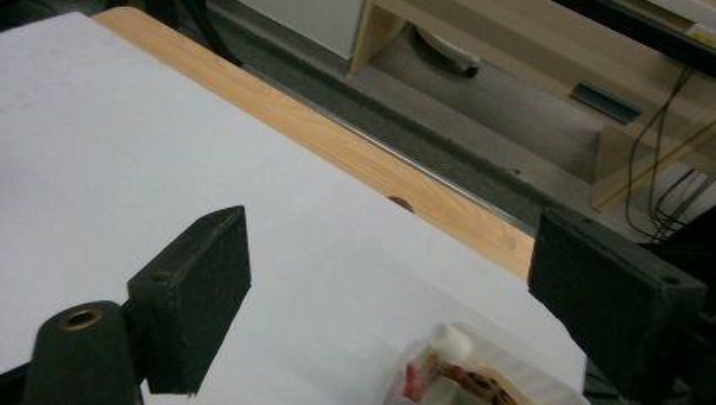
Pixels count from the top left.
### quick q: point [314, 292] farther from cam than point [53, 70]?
No.

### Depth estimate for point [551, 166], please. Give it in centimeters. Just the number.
155

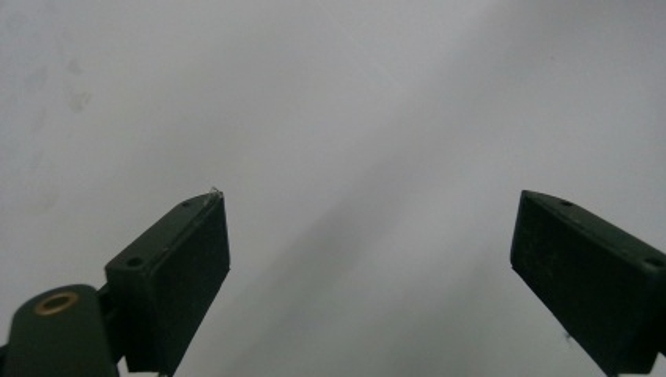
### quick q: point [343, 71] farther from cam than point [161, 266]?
Yes.

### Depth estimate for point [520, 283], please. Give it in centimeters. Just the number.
15

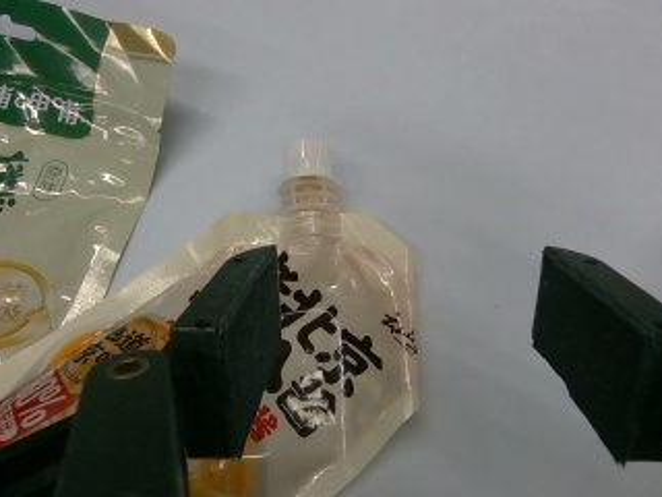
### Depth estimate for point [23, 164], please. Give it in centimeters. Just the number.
18

